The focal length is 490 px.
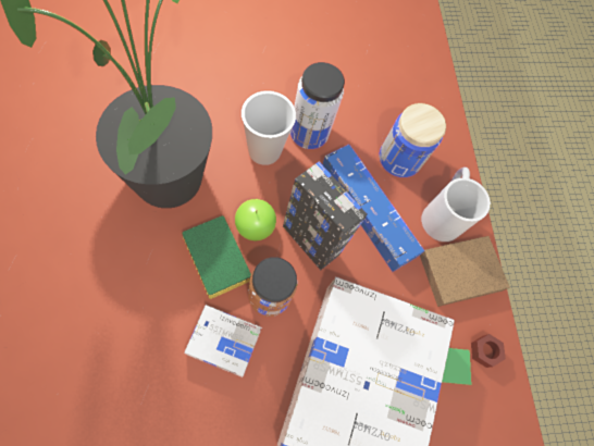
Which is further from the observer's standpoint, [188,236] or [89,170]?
[89,170]

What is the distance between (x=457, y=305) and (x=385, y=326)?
154mm

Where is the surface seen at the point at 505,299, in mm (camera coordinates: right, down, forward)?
(312, 115, 742)

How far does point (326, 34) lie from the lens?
88.1cm

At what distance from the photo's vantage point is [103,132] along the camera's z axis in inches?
24.18

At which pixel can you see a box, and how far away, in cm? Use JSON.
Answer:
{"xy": [223, 341], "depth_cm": 64.5}

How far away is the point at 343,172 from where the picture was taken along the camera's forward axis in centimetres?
74.2

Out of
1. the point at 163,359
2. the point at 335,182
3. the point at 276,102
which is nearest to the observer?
the point at 335,182

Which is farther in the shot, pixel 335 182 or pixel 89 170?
pixel 89 170

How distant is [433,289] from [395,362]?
0.151 metres

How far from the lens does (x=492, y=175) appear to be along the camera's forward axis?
5.071 feet

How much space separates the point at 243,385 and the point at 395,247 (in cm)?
28.6

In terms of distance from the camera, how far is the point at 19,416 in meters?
0.610

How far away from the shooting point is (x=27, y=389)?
62.1 cm

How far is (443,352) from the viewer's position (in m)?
0.634

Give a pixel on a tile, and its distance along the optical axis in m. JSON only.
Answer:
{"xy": [457, 367], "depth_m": 0.693}

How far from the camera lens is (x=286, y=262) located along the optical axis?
0.614 meters

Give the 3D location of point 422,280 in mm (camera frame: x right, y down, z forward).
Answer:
(188, 85, 737)

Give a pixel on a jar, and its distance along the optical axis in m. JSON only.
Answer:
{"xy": [317, 104], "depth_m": 0.674}

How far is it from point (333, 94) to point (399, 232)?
22.2 centimetres
